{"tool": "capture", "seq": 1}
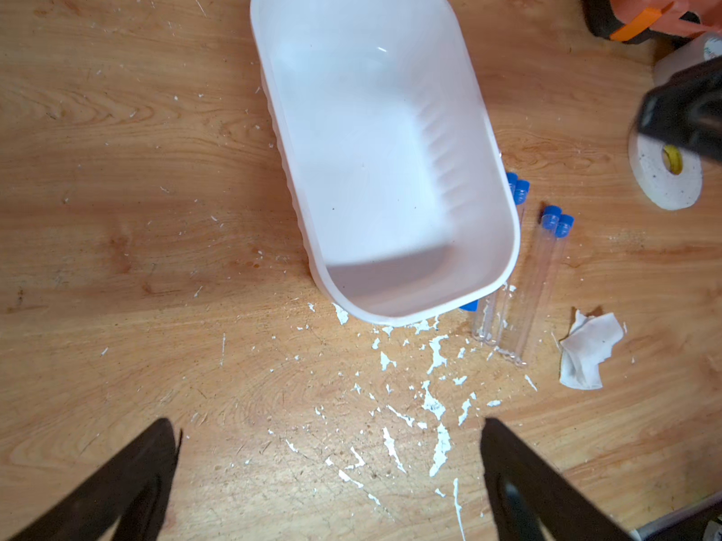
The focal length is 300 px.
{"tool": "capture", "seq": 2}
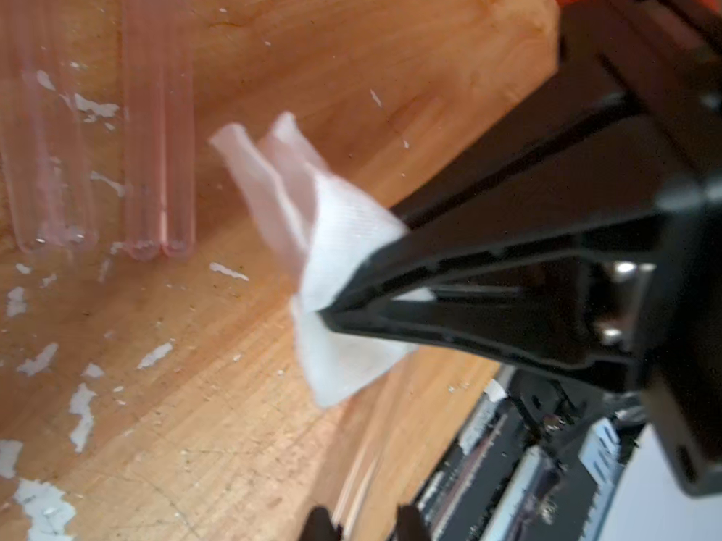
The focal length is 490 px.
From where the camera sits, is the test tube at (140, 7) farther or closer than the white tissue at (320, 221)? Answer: Farther
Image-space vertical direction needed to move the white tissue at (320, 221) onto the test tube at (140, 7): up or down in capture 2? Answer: Up
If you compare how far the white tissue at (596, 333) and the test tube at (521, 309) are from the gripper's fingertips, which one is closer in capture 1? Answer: The test tube
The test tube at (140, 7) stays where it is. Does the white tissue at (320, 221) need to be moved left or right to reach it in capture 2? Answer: Left
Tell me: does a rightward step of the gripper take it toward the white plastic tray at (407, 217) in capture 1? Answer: Yep
